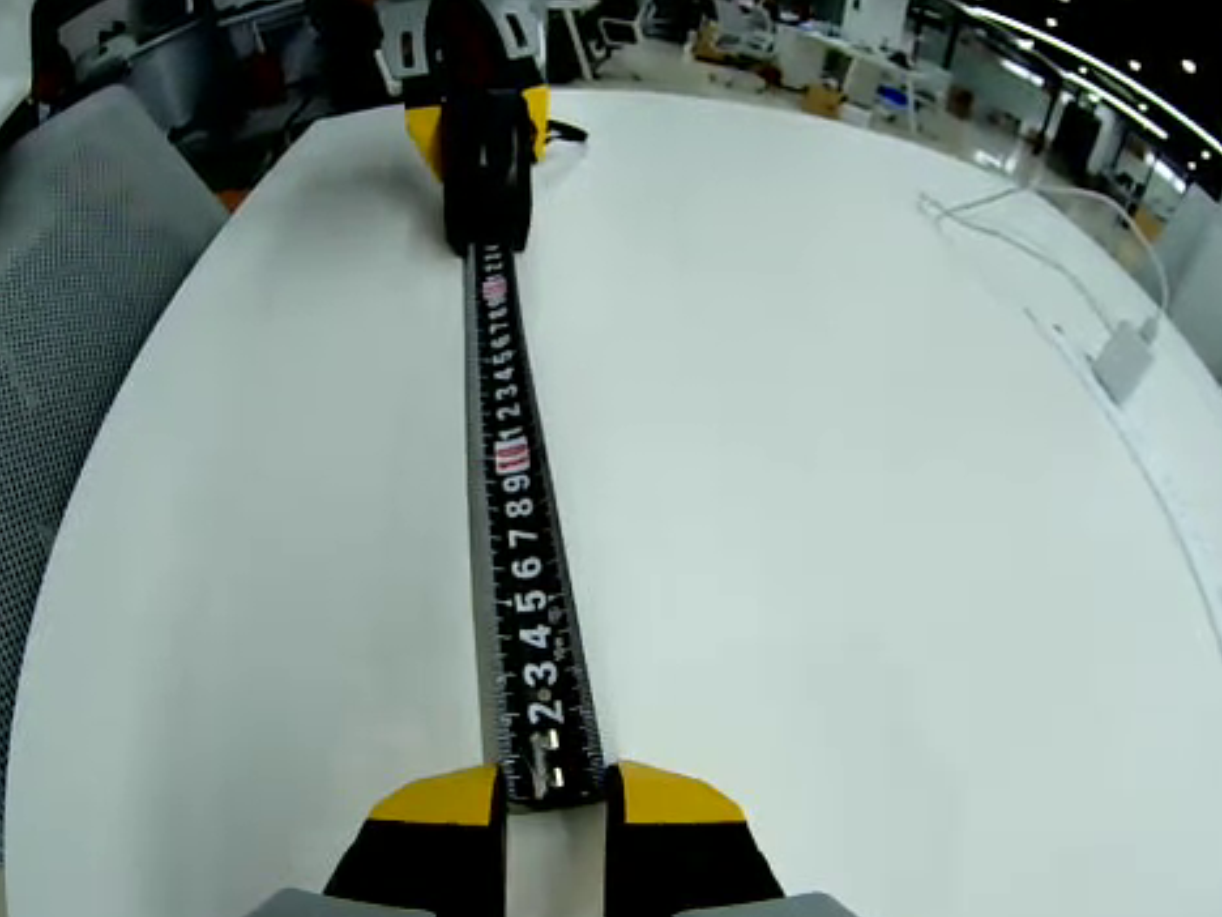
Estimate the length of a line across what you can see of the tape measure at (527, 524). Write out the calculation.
Actual size ≈ 2.5 cm
Edge pixels: (473, 534), (558, 520)
Apparent size = sqrt((558 - 473)^2 + (534 - 520)^2) = 86 px
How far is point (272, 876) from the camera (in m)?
0.102
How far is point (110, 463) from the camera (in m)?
0.173
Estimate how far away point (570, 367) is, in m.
0.208
